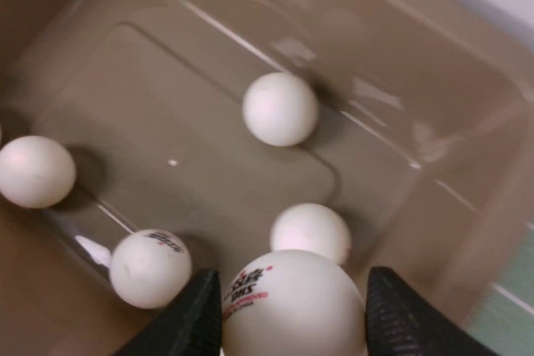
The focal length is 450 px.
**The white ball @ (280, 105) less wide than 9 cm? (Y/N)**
Y

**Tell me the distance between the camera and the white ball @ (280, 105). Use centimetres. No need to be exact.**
23 cm

